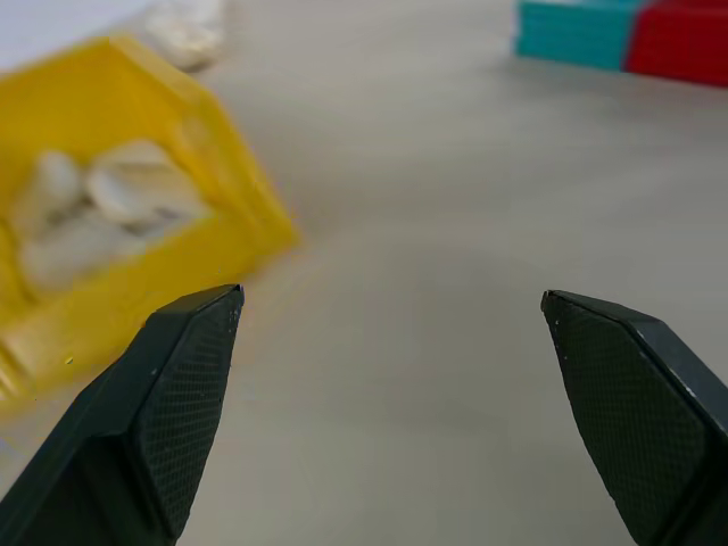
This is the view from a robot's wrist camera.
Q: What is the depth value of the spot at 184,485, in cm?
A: It's roughly 6.8cm from the lens.
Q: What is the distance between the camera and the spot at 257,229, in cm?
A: Looks like 18.5cm.
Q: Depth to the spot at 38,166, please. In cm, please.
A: Looks like 25.0cm.
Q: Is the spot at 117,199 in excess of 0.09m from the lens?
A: Yes.
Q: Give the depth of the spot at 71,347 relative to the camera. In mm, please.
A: 160mm.
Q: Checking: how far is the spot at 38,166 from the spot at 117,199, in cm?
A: Just about 7.1cm.
